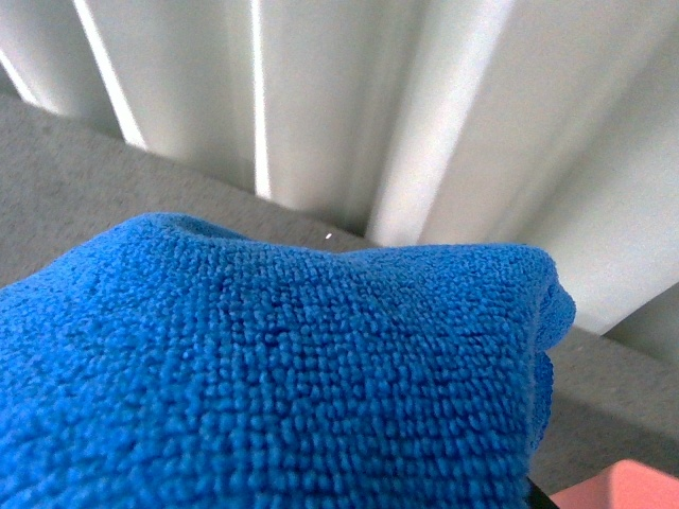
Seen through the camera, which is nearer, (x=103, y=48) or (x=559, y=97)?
(x=559, y=97)

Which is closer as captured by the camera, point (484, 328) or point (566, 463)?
point (484, 328)

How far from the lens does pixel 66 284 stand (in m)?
0.071

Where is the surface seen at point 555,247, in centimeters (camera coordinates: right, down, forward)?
(19.0, -1.1, 37.1)

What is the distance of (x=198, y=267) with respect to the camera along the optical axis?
71mm

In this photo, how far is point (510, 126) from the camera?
0.944 feet

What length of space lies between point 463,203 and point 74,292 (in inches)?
12.70

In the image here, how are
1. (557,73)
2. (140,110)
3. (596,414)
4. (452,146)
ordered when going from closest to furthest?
(557,73)
(452,146)
(596,414)
(140,110)

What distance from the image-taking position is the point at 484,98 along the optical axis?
26.7 cm

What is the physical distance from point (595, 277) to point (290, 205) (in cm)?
29.6

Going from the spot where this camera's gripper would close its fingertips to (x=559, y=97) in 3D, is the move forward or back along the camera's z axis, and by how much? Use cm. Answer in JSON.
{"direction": "forward", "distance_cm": 17.0}

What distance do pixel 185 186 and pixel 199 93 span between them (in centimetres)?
9.4

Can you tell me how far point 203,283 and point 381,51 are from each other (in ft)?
0.985

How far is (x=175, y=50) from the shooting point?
375mm

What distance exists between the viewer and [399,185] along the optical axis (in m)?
0.373

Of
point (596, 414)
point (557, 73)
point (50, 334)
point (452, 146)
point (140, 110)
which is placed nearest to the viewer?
point (50, 334)

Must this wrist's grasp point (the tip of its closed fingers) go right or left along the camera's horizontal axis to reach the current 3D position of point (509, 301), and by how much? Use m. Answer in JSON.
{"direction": "right", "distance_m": 0.023}

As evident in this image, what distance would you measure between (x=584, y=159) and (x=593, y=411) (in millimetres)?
206

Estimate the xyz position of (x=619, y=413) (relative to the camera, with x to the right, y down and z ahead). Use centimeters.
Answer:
(23.3, 12.8, 34.9)

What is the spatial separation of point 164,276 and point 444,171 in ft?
0.931

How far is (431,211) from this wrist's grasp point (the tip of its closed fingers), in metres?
0.276

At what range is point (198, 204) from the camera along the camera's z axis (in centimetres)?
43.1

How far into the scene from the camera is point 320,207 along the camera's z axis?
45.6 cm

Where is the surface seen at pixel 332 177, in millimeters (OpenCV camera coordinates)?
(-7, -82, 424)

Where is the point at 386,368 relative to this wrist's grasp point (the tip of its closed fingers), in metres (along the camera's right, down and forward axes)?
(-0.001, -0.006, -0.038)

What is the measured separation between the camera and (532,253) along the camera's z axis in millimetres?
91

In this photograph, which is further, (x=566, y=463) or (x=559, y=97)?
(x=566, y=463)
